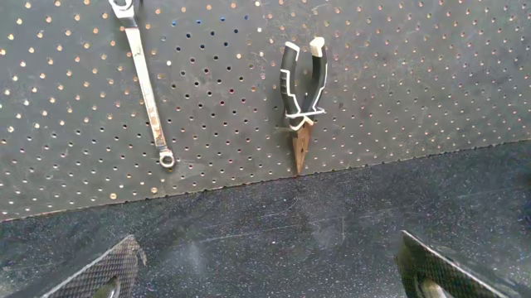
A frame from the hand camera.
Prompt: Sideways and up-down adjustment to point the claw at the pegboard at pixel (415, 75)? No need to be exact.
Response: You'd go 18 centimeters to the right and 1 centimeter up.

Prompt: What distance lies between the wrench at pixel (145, 79) and the tips of the gripper? No need to be exact.
Response: Approximately 26 centimeters.

Prompt: Going 50 centimeters along the direction the fingers point: short of the pegboard at pixel (415, 75) still?
Response: No

